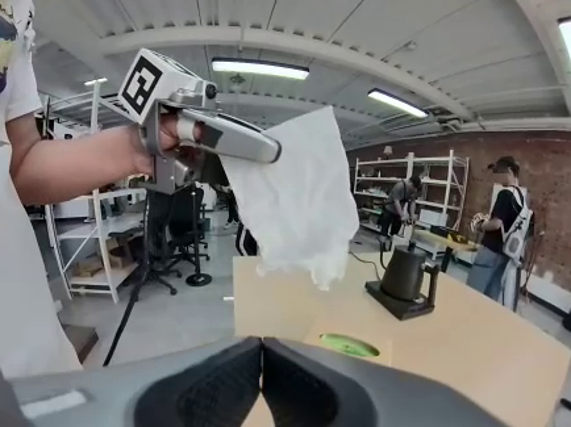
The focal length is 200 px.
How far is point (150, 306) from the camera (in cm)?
162.8
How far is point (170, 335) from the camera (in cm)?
133.6
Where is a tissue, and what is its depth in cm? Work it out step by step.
Pixel: (296, 204)
Opposite edges: (245, 225), (349, 190)
Size in the image = √((349 − 245)² + (225 − 190)²) = 110 px
Actual size ≈ 12.0 cm
Depth = focal length × actual size / size in the image = 200 × 12.0 / 110 = 21.8 cm
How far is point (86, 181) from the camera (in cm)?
22.2
